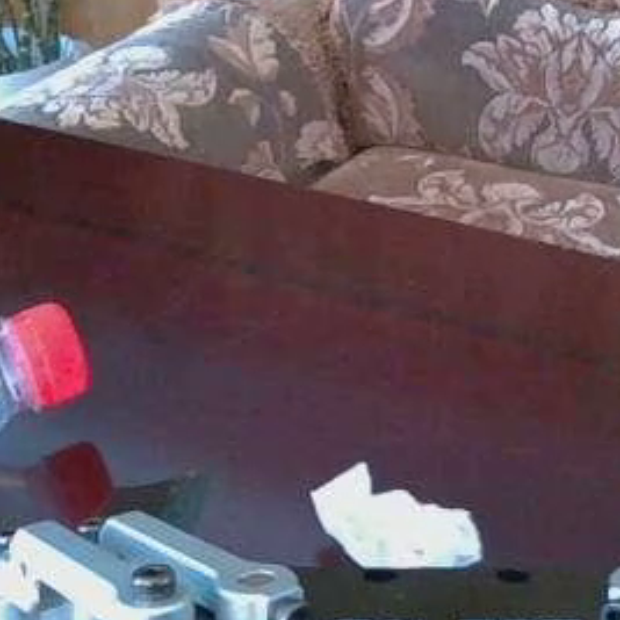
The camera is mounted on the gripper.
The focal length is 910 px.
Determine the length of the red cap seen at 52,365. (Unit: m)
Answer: approximately 0.031 m
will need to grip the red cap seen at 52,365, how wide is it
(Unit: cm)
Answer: approximately 2.2 cm
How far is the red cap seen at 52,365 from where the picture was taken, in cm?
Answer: approximately 29.0 cm
